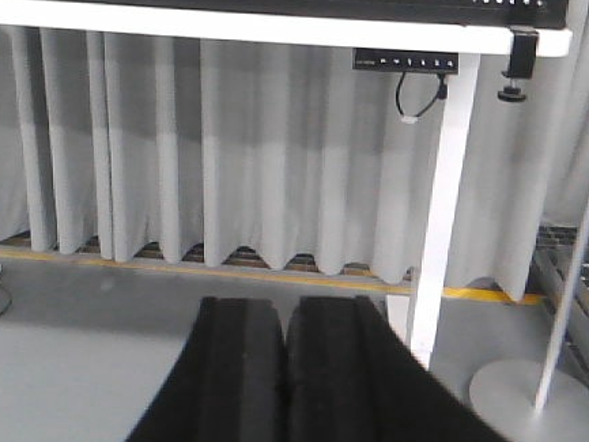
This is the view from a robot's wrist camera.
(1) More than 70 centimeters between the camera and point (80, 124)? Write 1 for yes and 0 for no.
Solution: 1
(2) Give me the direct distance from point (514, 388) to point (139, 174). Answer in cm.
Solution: I'd say 102 centimeters.
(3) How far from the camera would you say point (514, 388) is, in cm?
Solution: Depth: 147 centimeters.
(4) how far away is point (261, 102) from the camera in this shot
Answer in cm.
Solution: Point (261, 102) sits about 160 centimeters away.
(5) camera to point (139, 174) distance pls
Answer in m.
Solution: Roughly 1.72 meters.
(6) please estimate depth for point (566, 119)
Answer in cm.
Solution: About 164 centimeters from the camera.
